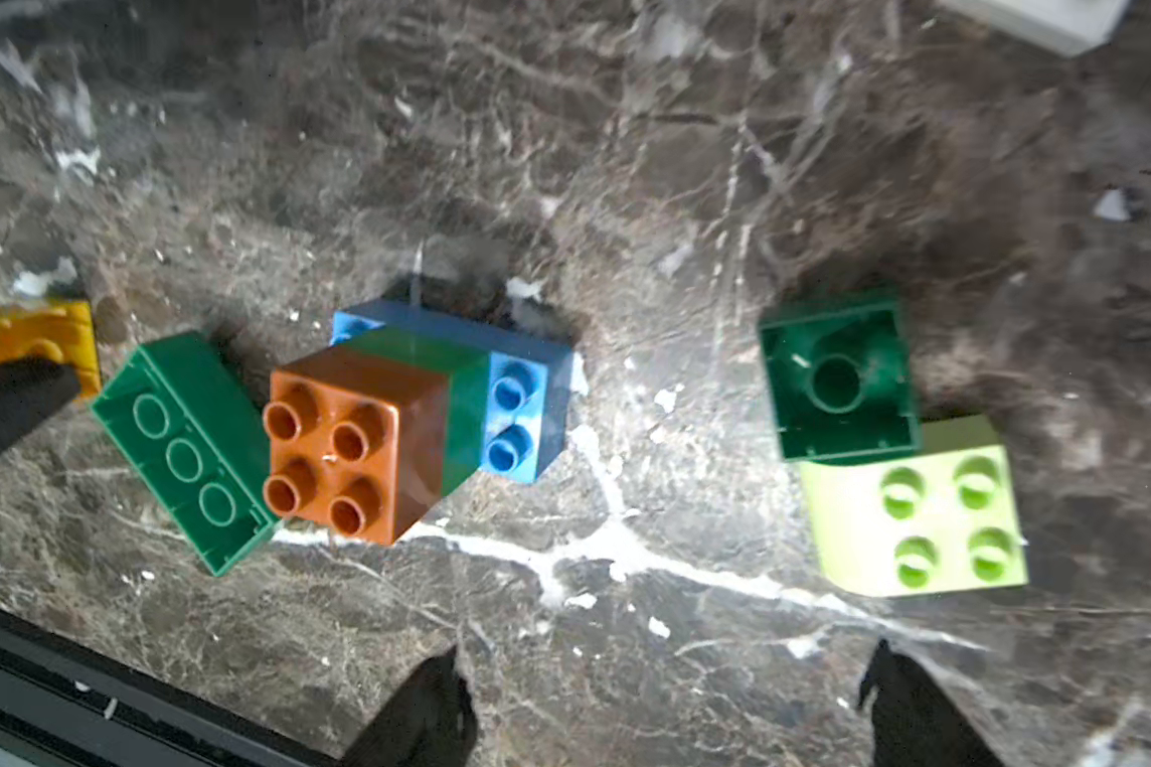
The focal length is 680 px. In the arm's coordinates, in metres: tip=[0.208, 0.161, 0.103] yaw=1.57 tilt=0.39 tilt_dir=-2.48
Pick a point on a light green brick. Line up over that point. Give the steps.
Light green brick: pixel (922, 507)
Going straight down, the gripper lands at: (747, 440)
Error right in the image ~ 0.043 m
Error up in the image ~ -0.002 m
Image right, in the arm's axes = (cos(yaw), sin(yaw)) = (cos(1.57), sin(1.57)) = (0.001, 1.000)
Image up, in the arm's axes = (-sin(yaw), cos(yaw)) = (-1.000, 0.001)
Move = error right * image right + error up * image up = 0.043 * (0.001, 1.000) + (-0.002) * (-1.000, 0.001) = (0.002, 0.043) m
Target = tip + move = (0.208, 0.161) + (0.002, 0.043) = (0.210, 0.204) m
Distance to move = sqrt(0.002**2 + 0.043**2) = 0.043 m
Lined up before the move (within 0.02 m)? 0.043 >= 0.02, so no
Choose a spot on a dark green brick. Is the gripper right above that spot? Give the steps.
Dark green brick: pixel (841, 376)
Going straight down, the gripper lands at: (747, 440)
Error right in the image ~ 0.024 m
Error up in the image ~ 0.024 m
Image right, in the arm's axes = (cos(yaw), sin(yaw)) = (cos(1.57), sin(1.57)) = (0.001, 1.000)
Image up, in the arm's axes = (-sin(yaw), cos(yaw)) = (-1.000, 0.001)
Move = error right * image right + error up * image up = 0.024 * (0.001, 1.000) + 0.024 * (-1.000, 0.001) = (-0.024, 0.024) m
Target = tip + move = (0.208, 0.161) + (-0.024, 0.024) = (0.184, 0.185) m
Distance to move = sqrt((-0.024)**2 + 0.024**2) = 0.034 m
Lined up (within 0.02 m)? 0.034 >= 0.02, so no
